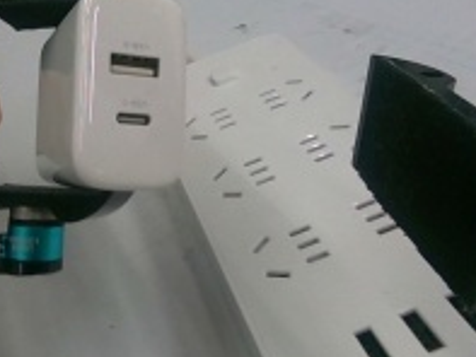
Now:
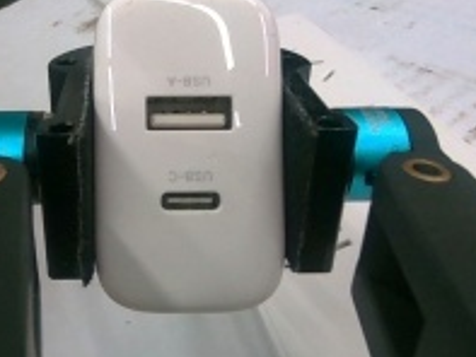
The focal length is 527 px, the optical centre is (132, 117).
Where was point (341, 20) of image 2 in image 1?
[317, 41]
